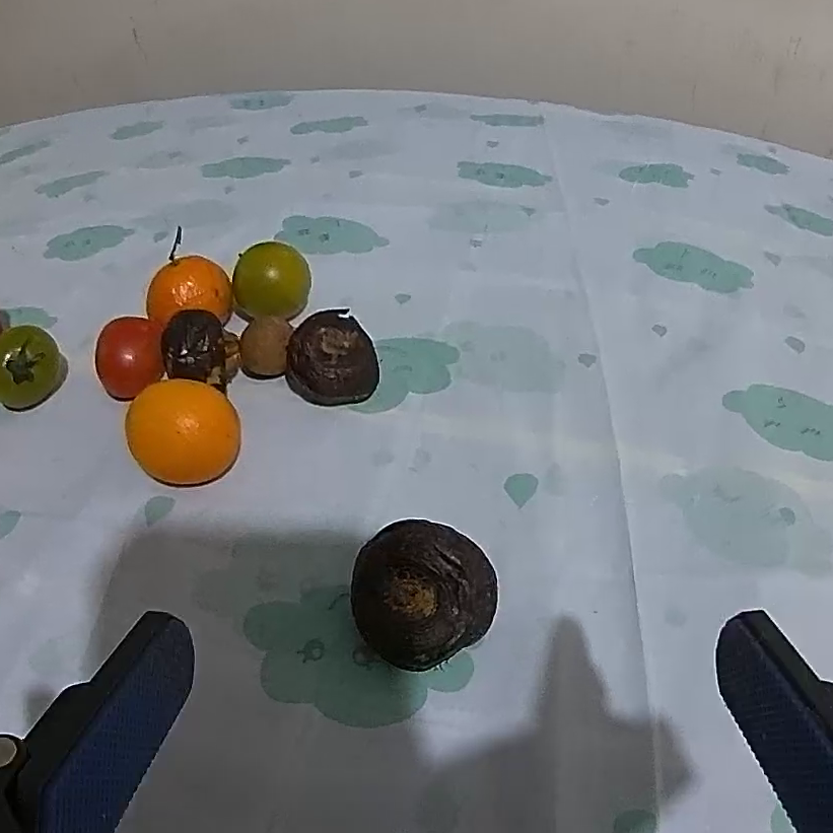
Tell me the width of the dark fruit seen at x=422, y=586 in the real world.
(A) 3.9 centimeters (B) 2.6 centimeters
(A) 3.9 centimeters
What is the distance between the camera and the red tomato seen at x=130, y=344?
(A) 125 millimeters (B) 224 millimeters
(B) 224 millimeters
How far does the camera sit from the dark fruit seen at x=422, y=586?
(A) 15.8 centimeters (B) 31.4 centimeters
(A) 15.8 centimeters
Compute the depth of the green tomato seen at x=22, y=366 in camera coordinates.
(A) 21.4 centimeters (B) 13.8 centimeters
(A) 21.4 centimeters
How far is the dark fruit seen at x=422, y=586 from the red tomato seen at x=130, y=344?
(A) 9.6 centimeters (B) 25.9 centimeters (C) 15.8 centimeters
(C) 15.8 centimeters
